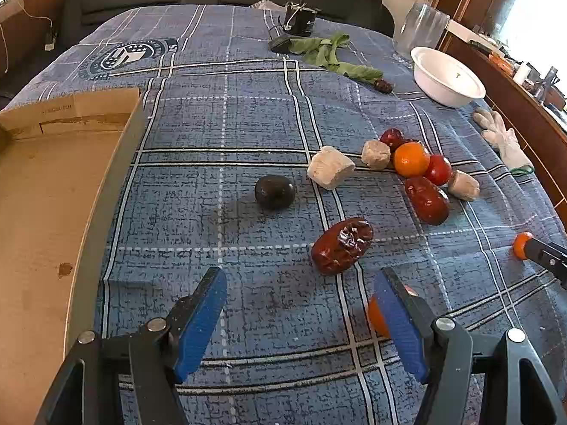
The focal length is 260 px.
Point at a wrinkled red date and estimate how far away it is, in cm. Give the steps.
Pixel: (348, 238)
Edges: (327, 230), (357, 260)
Size in the image = sqrt((357 - 327)**2 + (260 - 230)**2) = 42 px
Physical size ~ 2.5 cm
Distance from the camera = focal length * physical size / size in the image = 260 * 2.5 / 42 = 15.5 cm
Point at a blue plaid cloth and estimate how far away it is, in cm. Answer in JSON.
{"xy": [296, 383], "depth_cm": 11.4}
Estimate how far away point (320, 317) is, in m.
0.14
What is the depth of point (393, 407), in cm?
11.1
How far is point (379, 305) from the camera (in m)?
0.10
